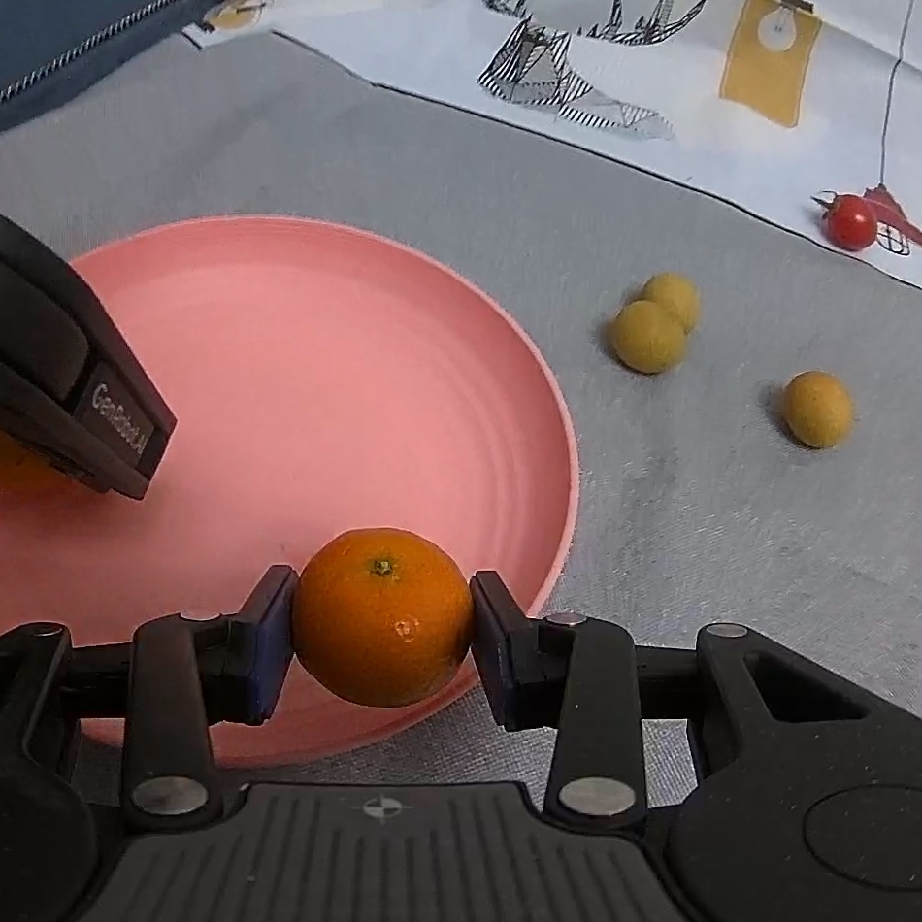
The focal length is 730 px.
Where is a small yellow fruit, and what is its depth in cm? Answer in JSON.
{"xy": [815, 407], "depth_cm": 24.7}
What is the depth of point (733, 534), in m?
0.226
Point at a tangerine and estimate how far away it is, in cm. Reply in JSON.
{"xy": [383, 604], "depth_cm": 12.1}
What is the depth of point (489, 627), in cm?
11.3
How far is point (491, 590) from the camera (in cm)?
12.6
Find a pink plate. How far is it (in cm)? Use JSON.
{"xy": [341, 384], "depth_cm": 24.5}
